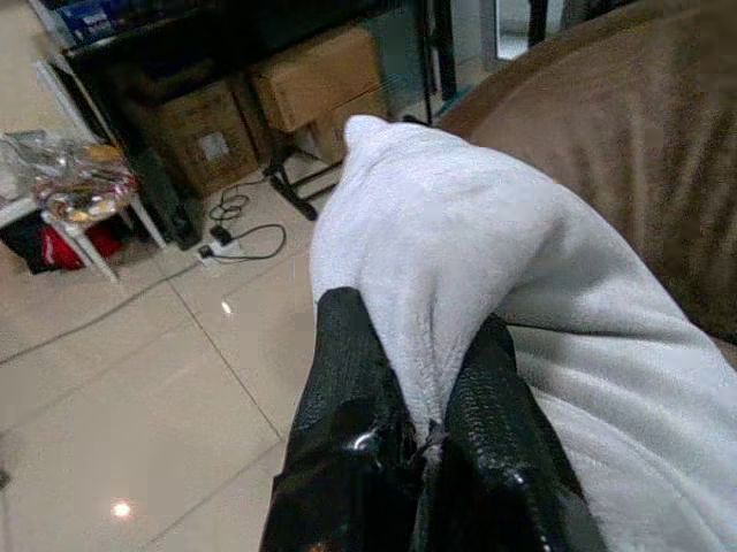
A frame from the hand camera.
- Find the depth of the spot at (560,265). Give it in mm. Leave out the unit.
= 100
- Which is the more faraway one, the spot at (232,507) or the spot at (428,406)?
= spot at (232,507)
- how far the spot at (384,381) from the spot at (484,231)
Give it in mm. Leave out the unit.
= 32
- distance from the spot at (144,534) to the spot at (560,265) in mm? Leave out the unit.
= 1091
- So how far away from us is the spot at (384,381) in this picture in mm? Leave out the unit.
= 60
